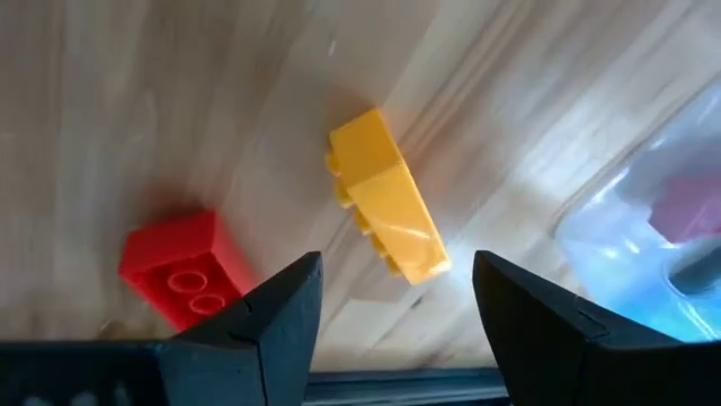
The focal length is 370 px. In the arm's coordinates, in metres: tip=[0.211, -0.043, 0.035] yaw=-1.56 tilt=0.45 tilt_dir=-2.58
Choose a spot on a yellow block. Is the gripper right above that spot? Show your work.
Yellow block: pixel (389, 208)
Where the gripper would land: (384, 220)
Gap right in the image ≈ 0.002 m
Gap up in the image ≈ 0.005 m
Image right, in the arm's axes = (cos(yaw), sin(yaw)) = (cos(-1.56), sin(-1.56)) = (0.011, -1.000)
Image up, in the arm's axes = (-sin(yaw), cos(yaw)) = (1.000, 0.011)
Move = gap right × image right + gap up × image up = 0.002 × (0.011, -1.000) + 0.005 × (1.000, 0.011) = (0.005, -0.002) m
Target = tip + move = (0.211, -0.043) + (0.005, -0.002) = (0.216, -0.045) m
Length of the move = √(0.005² + (-0.002)²) = 0.005 m
Lined up (within 0.02 m)? 0.005 < 0.02, so yes
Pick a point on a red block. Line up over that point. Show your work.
Red block: pixel (180, 272)
Where the gripper would land: (384, 220)
Gap right in the image ≈ -0.071 m
Gap up in the image ≈ -0.016 m
Image right, in the arm's axes = (cos(yaw), sin(yaw)) = (cos(-1.56), sin(-1.56)) = (0.011, -1.000)
Image up, in the arm's axes = (-sin(yaw), cos(yaw)) = (1.000, 0.011)
Move = gap right × image right + gap up × image up = -0.071 × (0.011, -1.000) + (-0.016) × (1.000, 0.011) = (-0.017, 0.071) m
Target = tip + move = (0.211, -0.043) + (-0.017, 0.071) = (0.194, 0.028) m
Length of the move = √((-0.017)² + 0.071²) = 0.073 m
Lined up before the move (within 0.02 m)? 0.073 ≥ 0.02, so no
